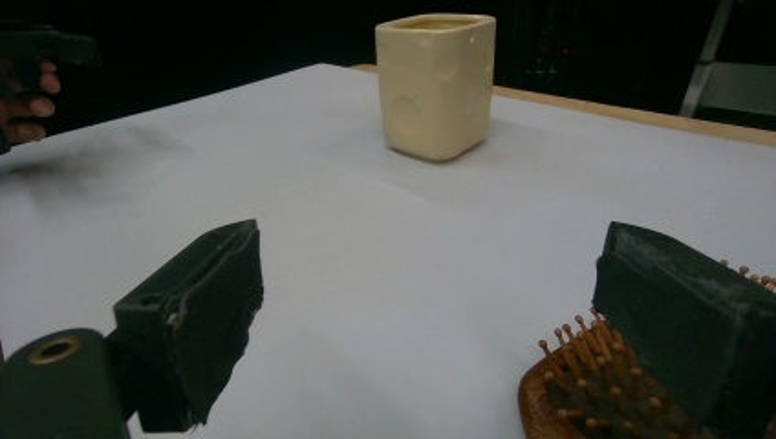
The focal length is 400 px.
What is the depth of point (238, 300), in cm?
7.9
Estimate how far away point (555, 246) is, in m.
0.247
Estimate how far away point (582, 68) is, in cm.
169.7
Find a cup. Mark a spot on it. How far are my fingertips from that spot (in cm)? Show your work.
Where the fingertips would meet: at (418, 242), depth ~ 11.2 cm
Cup: at (434, 48), depth ~ 29.5 cm
Forward = object depth - fingertip depth = 29.5 - 11.2 = 18.3 cm
Right of the fingertips ~ 2.6 cm
Down from the fingertips ~ -13.3 cm
Total distance = sqrt(forward**2 + right**2 + down**2) = sqrt(18.3**2 + 2.6**2 + (-13.3)**2) = 22.8 cm
